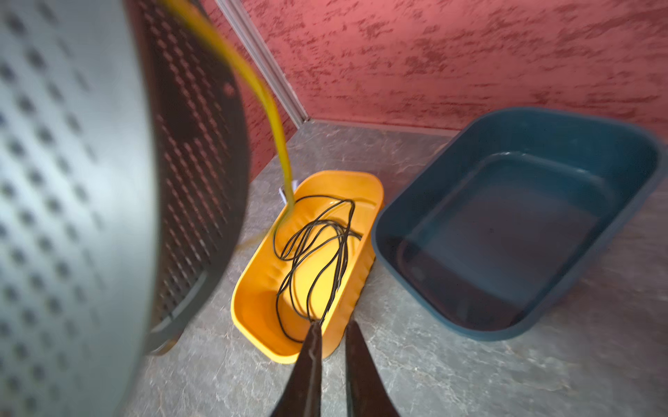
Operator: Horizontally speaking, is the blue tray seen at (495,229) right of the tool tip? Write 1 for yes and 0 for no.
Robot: 1
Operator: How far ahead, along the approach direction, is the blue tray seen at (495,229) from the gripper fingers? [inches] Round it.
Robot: Estimated 7 in.
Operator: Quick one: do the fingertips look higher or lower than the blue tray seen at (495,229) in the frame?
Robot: The fingertips are lower in the frame.
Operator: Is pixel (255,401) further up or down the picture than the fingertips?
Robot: Pixel (255,401) is further down in the picture.
